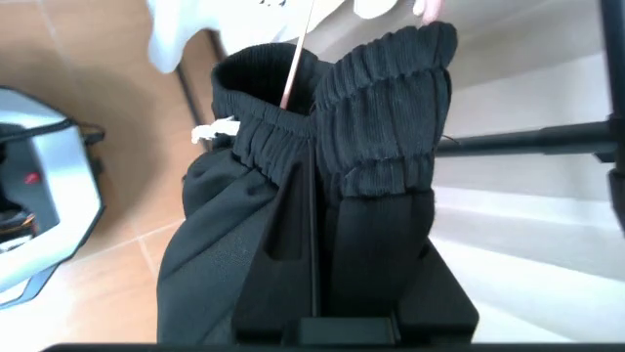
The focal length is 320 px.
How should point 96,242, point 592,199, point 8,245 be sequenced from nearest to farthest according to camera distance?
point 592,199
point 8,245
point 96,242

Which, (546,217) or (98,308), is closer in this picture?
(546,217)

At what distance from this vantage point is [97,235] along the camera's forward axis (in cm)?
104.0

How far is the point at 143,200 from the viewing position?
1100 mm

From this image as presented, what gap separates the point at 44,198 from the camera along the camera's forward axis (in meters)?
0.79

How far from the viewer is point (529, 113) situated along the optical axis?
1.977 ft

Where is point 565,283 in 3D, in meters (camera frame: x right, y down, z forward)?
(0.524, 0.223, 0.630)

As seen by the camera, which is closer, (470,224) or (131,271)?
(470,224)

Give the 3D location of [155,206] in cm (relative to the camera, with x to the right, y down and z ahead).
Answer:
(-55.8, 11.6, 111.9)

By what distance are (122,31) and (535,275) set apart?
1.39 meters

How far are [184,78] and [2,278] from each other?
30.45 inches

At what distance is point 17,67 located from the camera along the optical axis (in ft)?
3.03

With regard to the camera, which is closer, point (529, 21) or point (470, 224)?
point (529, 21)

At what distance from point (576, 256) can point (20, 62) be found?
152.0cm

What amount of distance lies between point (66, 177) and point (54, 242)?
17.1 centimetres

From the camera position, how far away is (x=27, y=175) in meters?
0.77

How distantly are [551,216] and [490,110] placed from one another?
24.8 cm

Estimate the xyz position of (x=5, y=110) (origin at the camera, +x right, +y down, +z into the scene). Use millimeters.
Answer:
(-757, -160, 759)

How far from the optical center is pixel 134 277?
1100 millimetres

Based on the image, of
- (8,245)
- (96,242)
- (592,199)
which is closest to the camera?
(592,199)

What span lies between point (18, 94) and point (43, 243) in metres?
0.39

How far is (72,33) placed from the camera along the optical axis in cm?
98.2

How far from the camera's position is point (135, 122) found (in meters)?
1.08
